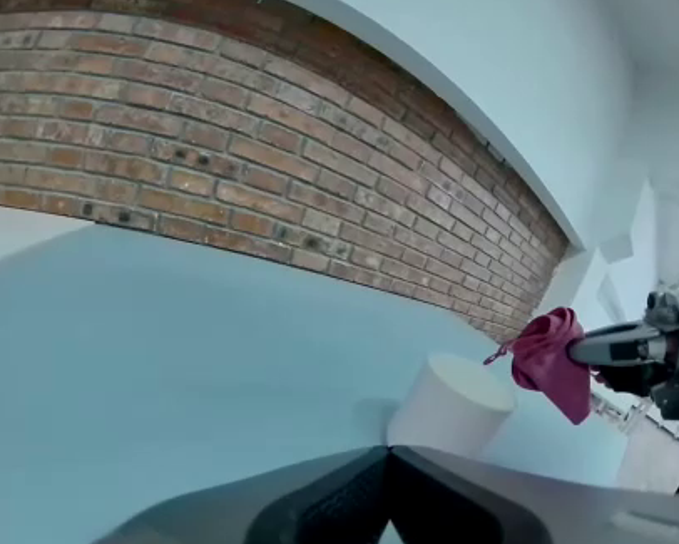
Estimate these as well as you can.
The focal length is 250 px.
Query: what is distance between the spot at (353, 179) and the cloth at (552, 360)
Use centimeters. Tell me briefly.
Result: Around 63.4 centimetres, point to point.
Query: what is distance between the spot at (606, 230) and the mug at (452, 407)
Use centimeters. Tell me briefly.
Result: Around 158.9 centimetres, point to point.
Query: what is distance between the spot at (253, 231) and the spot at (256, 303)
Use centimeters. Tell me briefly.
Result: Around 32.5 centimetres, point to point.
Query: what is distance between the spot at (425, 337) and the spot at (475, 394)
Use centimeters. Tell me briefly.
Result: Around 35.4 centimetres, point to point.
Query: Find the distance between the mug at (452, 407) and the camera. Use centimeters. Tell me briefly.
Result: The mug at (452, 407) sits about 14.6 centimetres away.
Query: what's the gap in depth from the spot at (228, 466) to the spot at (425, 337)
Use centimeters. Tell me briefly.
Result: The spot at (425, 337) is 36.5 centimetres farther back.
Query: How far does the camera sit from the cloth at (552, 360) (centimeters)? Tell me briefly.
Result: Maybe 20.7 centimetres.
